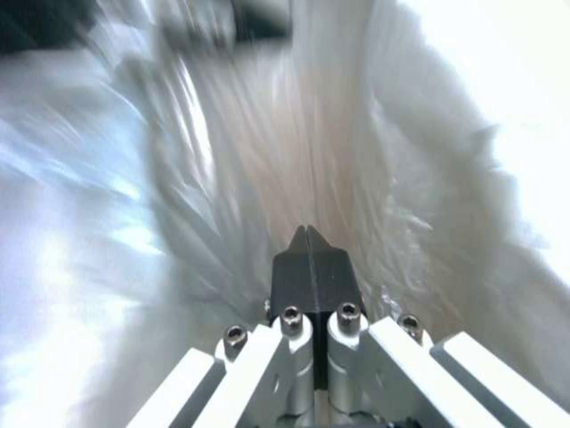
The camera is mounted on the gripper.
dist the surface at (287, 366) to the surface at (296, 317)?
1 cm
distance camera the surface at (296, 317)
9 cm
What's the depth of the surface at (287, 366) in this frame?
9 cm
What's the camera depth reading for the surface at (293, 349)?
9 cm
